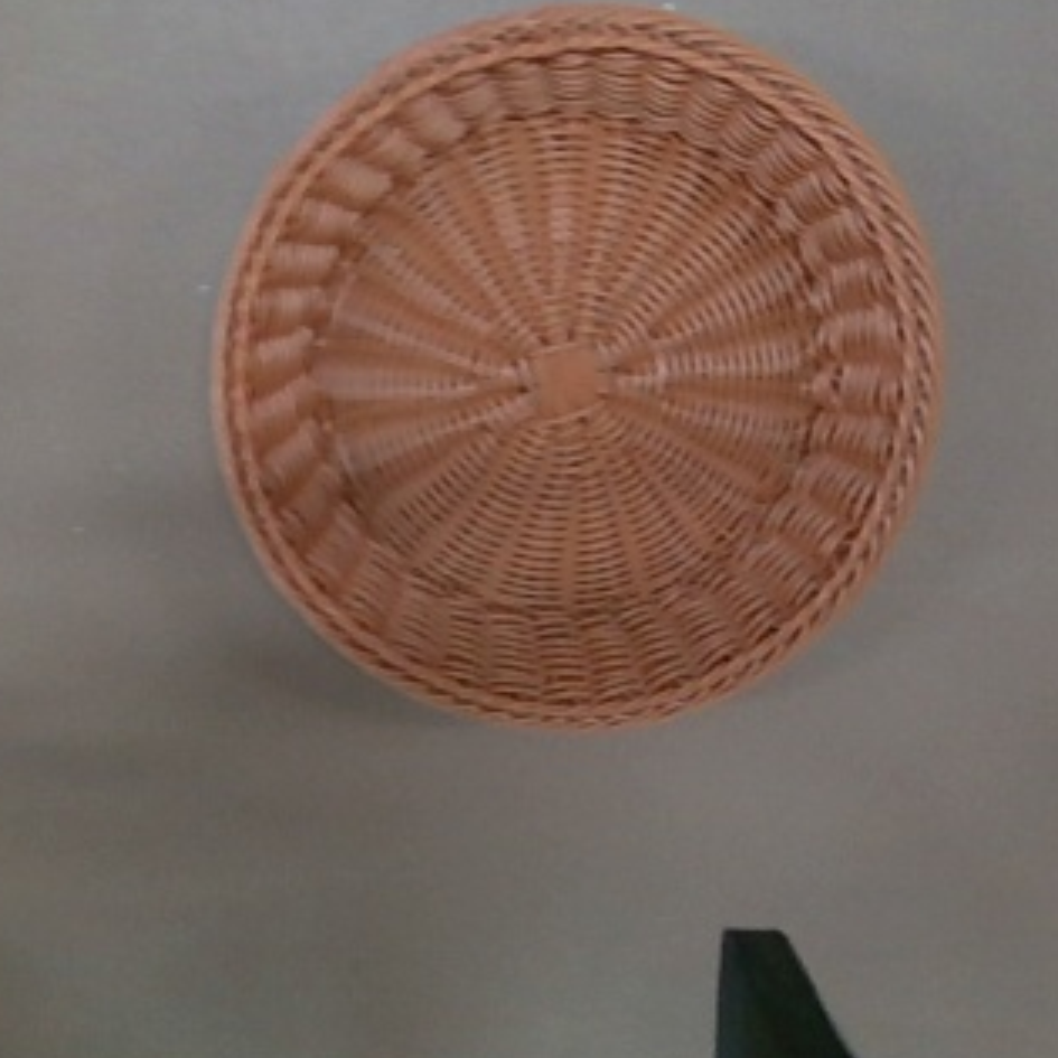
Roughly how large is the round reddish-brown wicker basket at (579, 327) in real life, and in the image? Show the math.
True span ~ 28.9 cm
Edges: (216, 367), (938, 367)
Span in pixels = 938 - 216 = 722 px
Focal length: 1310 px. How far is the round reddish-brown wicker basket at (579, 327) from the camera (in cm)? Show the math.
Distance = focal length * true span / span in pixels = 1310 * 28.9 / 722 = 52.4 cm
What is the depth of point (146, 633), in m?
0.612
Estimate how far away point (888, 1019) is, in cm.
66.4
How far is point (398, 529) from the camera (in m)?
0.583
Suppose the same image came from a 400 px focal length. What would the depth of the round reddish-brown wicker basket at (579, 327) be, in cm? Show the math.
Distance = focal length * true span / span in pixels = 400 * 28.9 / 722 = 16.0 cm
